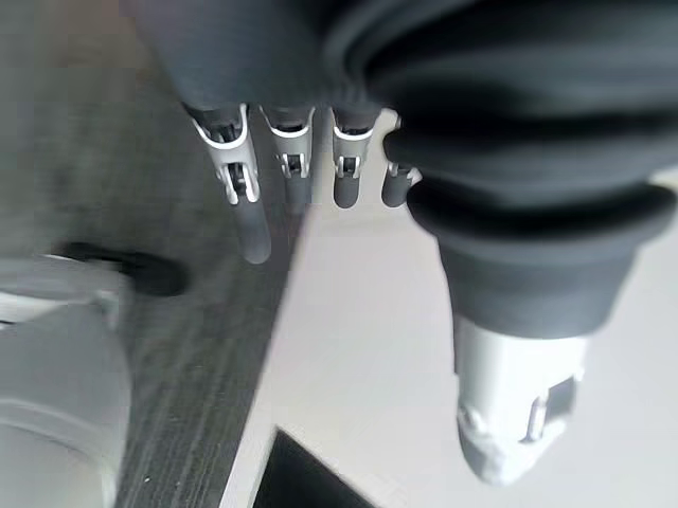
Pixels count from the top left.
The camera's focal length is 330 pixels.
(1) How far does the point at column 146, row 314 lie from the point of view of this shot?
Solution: 57.9 cm
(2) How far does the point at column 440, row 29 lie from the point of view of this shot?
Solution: 4.8 cm
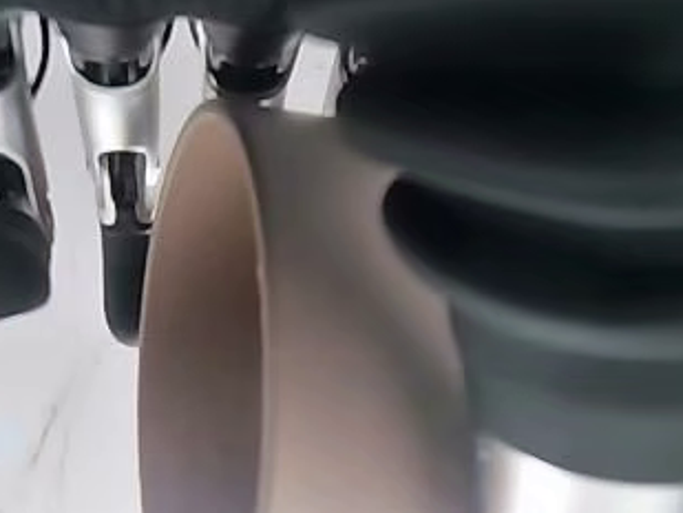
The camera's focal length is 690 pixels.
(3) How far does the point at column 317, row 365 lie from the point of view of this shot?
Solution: 8.9 cm
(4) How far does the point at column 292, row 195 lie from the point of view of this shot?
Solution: 9.7 cm
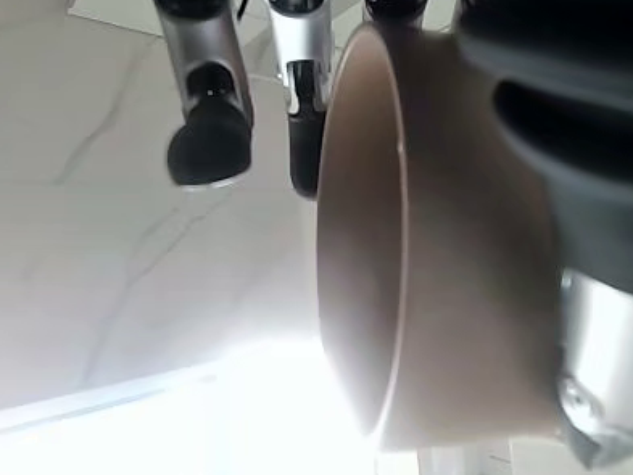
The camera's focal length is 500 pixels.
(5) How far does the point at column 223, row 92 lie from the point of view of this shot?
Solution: 13.1 cm
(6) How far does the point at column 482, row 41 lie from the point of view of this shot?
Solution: 6.2 cm
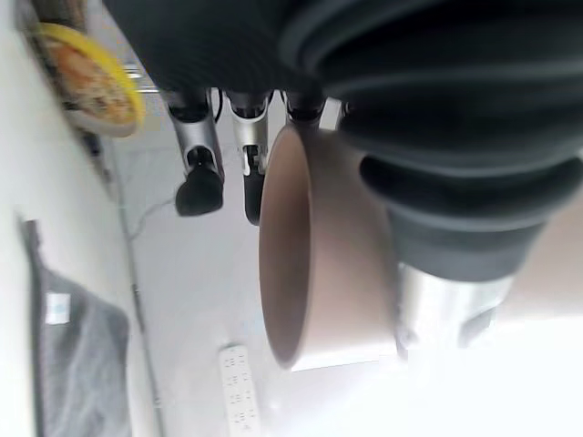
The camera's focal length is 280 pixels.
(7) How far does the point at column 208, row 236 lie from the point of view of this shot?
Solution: 73.6 cm
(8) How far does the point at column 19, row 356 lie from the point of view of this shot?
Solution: 17.4 cm
